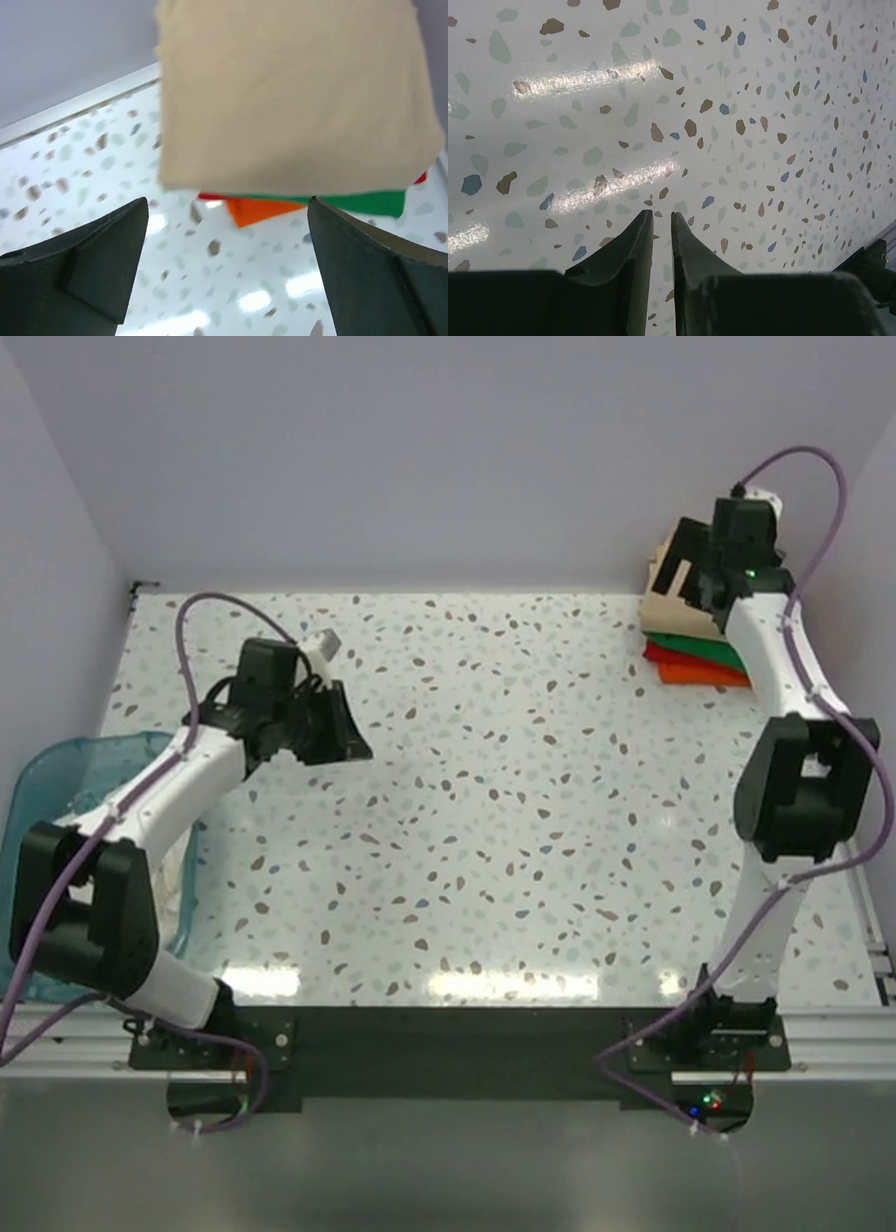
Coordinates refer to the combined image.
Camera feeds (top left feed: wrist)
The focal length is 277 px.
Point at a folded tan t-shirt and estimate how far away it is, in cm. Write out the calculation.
Pixel: (290, 98)
Opposite edges: (162, 109), (434, 109)
Apparent size = 434 - 162 = 272 px
Physical size ≈ 23.4 cm
Depth = focal length * physical size / apparent size = 277 * 23.4 / 272 = 23.8 cm
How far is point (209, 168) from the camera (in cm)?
24.3
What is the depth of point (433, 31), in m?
0.29
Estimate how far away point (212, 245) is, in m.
0.32
